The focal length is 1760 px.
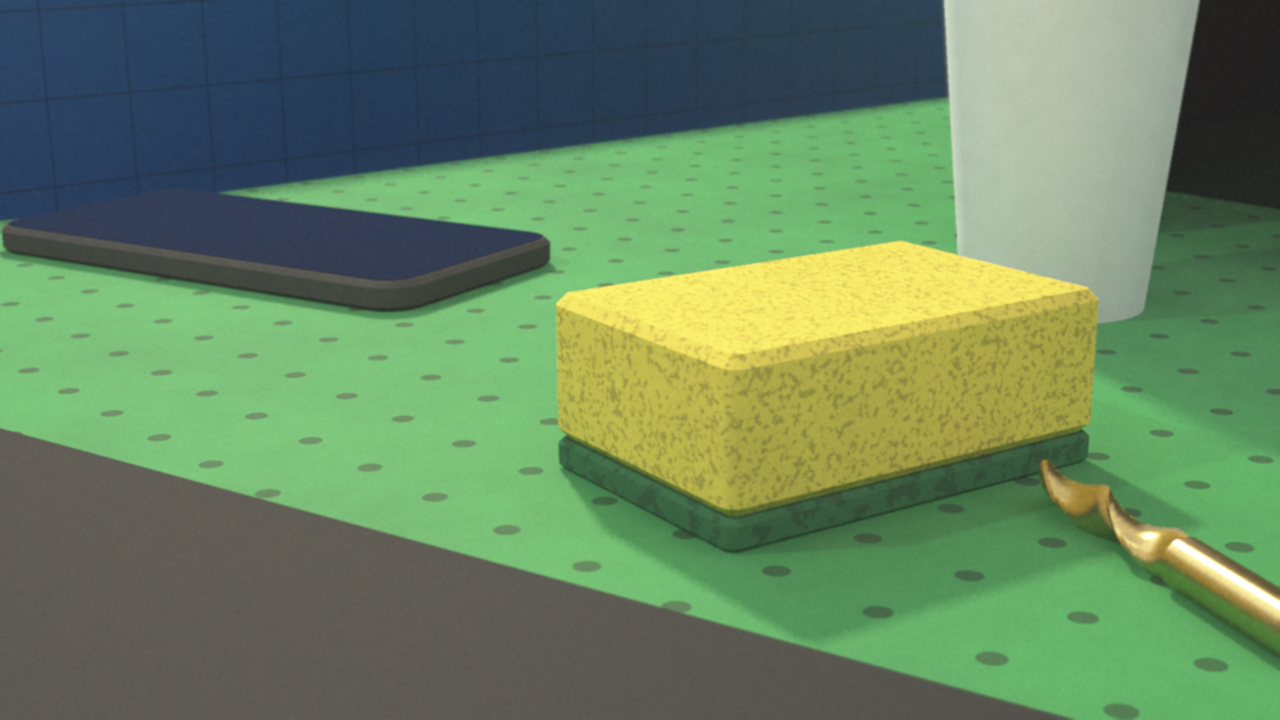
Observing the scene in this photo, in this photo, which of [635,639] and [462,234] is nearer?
[635,639]

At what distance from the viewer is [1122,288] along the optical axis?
1.422ft

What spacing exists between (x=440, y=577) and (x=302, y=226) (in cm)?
28.2

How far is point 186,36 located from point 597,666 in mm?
548

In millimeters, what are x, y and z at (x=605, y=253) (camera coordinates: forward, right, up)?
(515, -10, 31)

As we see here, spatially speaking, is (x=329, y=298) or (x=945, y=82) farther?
(x=945, y=82)

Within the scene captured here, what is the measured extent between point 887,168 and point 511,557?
401mm

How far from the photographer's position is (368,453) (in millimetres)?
340

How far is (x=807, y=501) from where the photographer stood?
0.970 ft

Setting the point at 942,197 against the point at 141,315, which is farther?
the point at 942,197

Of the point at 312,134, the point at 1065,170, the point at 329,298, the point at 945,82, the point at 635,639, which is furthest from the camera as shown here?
the point at 945,82

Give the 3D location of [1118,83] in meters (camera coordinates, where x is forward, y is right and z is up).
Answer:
(0.412, 0.112, 0.065)

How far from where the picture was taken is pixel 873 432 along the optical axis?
0.299 metres

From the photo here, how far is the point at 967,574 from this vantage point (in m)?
0.281

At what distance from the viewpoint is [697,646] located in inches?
8.93

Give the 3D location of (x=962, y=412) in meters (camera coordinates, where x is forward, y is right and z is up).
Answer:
(0.310, 0.057, -0.009)

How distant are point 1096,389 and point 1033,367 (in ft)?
0.221

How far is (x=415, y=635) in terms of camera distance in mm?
230

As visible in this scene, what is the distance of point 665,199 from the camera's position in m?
0.599

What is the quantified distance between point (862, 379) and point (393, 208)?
0.318 meters

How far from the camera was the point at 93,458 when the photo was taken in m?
0.300

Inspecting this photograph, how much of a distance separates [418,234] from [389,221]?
22 millimetres

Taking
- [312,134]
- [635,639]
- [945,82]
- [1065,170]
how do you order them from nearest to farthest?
[635,639] < [1065,170] < [312,134] < [945,82]
